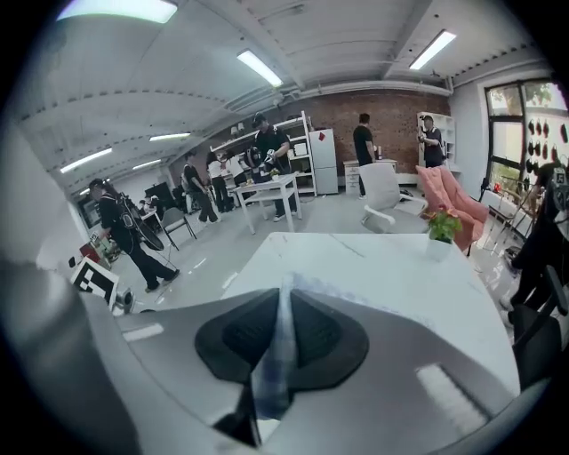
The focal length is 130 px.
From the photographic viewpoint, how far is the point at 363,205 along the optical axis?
234.9 centimetres

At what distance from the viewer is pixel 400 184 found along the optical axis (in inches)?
112.89

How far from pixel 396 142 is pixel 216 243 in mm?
4604

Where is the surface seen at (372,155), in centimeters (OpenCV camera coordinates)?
(150.9, -121.6, 202.3)

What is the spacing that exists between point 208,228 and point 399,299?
131.82 inches

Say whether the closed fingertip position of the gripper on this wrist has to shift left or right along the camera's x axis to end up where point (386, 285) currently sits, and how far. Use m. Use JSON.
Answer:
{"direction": "right", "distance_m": 0.235}

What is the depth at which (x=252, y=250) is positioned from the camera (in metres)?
1.810

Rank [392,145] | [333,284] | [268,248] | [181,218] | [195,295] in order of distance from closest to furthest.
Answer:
[333,284] → [268,248] → [195,295] → [181,218] → [392,145]

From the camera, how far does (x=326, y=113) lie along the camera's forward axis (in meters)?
2.745

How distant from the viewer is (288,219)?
182.1 cm

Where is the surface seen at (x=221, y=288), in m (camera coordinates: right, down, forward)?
(-0.708, 0.705, 1.274)

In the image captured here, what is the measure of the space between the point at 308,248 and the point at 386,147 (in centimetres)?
381.2

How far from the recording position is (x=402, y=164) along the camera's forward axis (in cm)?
267.2

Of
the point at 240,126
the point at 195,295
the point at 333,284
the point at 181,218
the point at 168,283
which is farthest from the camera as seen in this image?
the point at 240,126

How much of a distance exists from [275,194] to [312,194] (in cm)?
180.7

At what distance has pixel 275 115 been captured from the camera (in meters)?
3.123

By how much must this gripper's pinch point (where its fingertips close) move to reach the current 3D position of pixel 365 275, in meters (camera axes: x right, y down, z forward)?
(0.203, 0.078, 0.190)

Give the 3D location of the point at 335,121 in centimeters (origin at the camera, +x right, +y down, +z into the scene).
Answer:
(119.8, -254.8, 278.4)

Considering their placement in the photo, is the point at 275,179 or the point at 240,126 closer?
the point at 275,179

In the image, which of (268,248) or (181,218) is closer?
(268,248)

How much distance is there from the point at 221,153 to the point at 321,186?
316.1cm

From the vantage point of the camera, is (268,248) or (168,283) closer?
(268,248)

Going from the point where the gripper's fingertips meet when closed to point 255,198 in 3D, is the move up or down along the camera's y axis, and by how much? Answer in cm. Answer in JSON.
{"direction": "up", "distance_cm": 41.7}

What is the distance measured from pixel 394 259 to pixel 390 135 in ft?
12.615

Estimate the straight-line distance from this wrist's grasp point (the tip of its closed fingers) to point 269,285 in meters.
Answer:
0.254

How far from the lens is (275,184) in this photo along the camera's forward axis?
159.0 centimetres

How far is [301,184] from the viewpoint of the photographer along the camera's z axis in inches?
141.46
